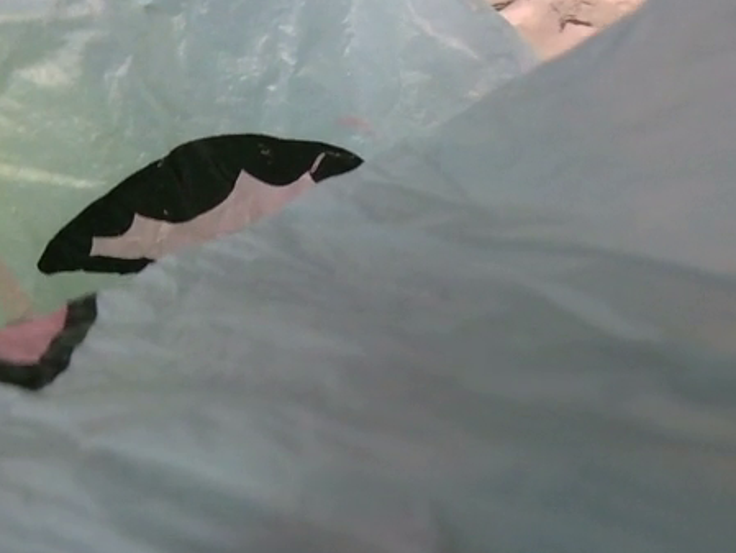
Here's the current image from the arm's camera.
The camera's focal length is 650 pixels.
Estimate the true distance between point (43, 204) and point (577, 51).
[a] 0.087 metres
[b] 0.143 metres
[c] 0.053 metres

[b] 0.143 metres

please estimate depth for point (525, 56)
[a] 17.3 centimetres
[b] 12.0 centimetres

[a] 17.3 centimetres

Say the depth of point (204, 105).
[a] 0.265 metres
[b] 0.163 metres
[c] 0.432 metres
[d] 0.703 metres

[b] 0.163 metres

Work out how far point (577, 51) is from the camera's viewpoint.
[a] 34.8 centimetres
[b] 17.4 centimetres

[b] 17.4 centimetres

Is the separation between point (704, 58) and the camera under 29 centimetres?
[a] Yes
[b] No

[a] Yes

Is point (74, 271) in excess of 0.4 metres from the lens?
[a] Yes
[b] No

[b] No

